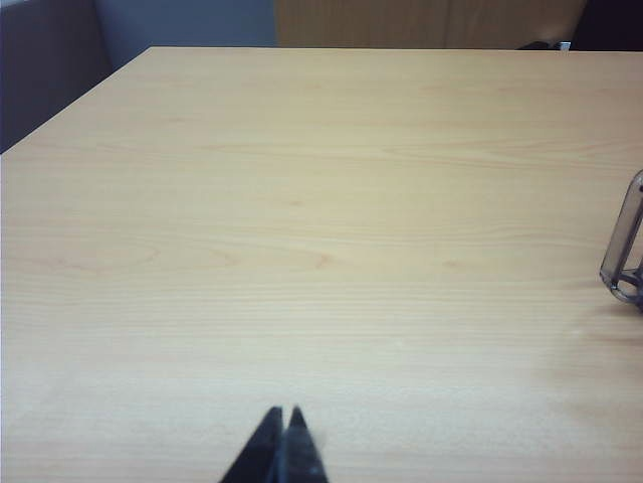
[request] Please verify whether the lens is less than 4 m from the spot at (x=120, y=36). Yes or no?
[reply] yes
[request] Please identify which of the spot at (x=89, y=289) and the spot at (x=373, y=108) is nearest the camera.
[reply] spot at (x=89, y=289)
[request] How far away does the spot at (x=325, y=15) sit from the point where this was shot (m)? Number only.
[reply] 1.395
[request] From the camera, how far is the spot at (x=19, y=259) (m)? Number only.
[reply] 0.346
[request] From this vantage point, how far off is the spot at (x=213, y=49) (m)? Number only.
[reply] 0.826
